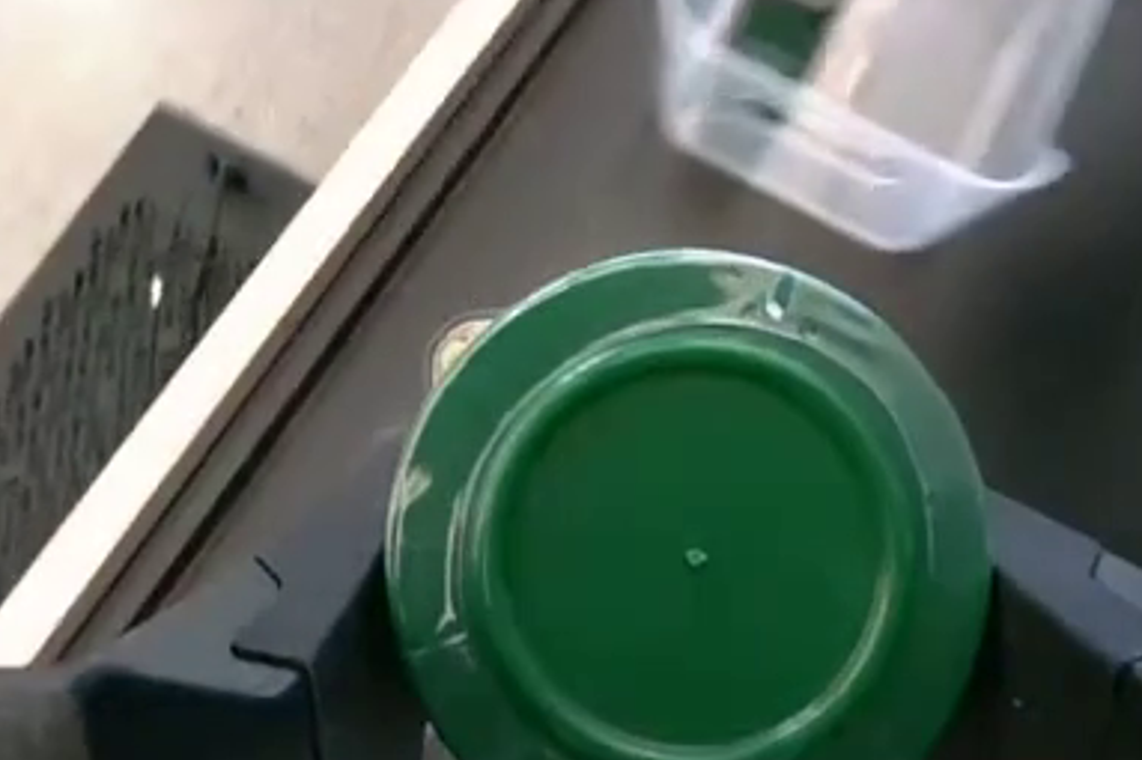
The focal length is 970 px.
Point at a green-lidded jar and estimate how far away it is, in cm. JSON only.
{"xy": [690, 555], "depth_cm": 7.2}
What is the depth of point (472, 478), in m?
0.074
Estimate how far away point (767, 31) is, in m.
0.315
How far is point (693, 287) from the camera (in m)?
0.076
